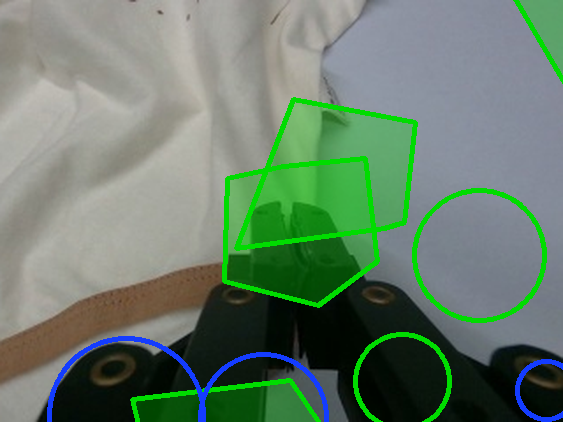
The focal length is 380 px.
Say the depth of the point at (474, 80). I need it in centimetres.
Roughly 15.3 centimetres from the viewpoint.
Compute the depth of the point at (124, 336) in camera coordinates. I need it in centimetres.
The camera is 9.8 centimetres from the point at (124, 336).
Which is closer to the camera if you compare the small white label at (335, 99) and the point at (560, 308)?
The point at (560, 308), by the look of it.
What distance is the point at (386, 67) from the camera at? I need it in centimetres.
It's 15.9 centimetres away.
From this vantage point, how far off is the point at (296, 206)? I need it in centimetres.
Around 9.8 centimetres.
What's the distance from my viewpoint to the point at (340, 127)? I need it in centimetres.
Its depth is about 14.5 centimetres.
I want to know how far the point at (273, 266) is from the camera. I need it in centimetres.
7.6 centimetres, roughly.
